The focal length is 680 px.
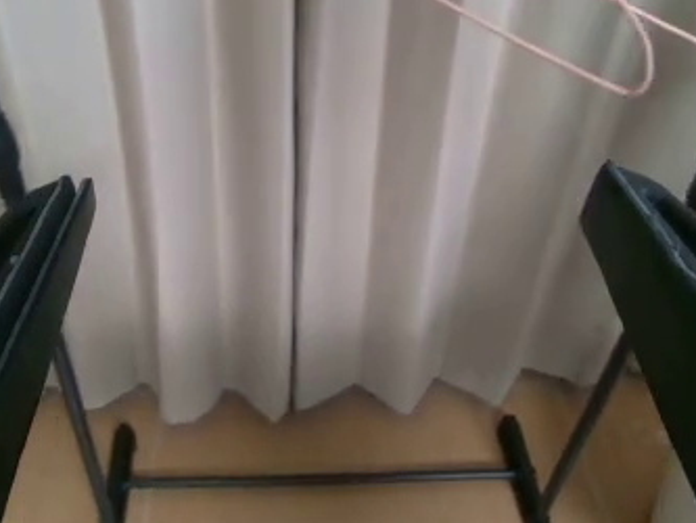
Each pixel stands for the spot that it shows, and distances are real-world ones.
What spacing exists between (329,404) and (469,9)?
0.884 metres

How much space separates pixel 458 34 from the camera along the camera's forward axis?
89.2 cm

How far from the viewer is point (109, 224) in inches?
42.74

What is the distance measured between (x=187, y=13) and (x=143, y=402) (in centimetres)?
88.3

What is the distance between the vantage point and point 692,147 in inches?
42.38

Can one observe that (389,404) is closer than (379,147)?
No

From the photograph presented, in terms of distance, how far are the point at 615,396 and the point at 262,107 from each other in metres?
1.048

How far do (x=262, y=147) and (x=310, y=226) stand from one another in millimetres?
160

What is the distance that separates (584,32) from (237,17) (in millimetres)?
453

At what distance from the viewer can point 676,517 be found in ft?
3.774

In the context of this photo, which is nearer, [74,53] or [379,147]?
[74,53]

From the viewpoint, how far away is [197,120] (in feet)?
3.194

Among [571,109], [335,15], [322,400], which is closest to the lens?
[335,15]

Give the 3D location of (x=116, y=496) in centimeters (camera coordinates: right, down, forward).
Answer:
(-42.9, 43.5, 126.1)

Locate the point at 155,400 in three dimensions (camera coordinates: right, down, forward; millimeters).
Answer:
(-408, 294, 1445)

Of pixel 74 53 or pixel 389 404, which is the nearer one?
pixel 74 53

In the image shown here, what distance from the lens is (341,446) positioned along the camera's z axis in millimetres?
1406

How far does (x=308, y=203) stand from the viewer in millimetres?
1036

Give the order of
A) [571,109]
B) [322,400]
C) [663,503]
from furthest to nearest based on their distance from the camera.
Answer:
[322,400], [663,503], [571,109]

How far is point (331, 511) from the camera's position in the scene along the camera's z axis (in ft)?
4.284

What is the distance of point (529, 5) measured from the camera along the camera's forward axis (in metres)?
0.918

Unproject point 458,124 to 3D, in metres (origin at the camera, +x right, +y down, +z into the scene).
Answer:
(0.160, -0.200, 1.008)

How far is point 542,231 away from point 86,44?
29.78 inches
